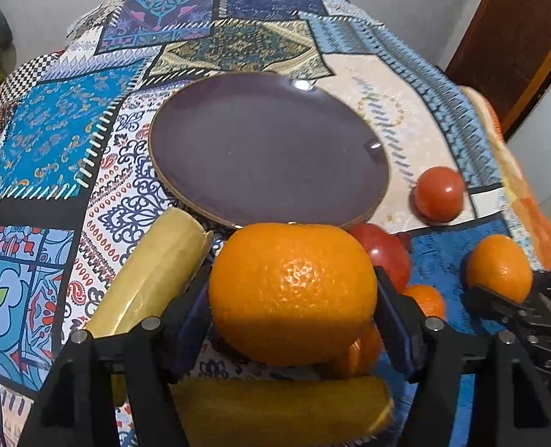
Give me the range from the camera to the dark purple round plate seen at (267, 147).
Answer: 207 mm
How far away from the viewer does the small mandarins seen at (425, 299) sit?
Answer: 129 mm
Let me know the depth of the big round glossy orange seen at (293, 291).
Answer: 85 mm
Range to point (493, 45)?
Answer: 1091 mm
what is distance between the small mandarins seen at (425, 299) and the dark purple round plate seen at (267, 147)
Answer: 159 mm
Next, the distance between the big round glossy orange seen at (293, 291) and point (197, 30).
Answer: 431 mm
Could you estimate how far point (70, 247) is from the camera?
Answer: 139 mm
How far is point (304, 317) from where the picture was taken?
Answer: 85 mm
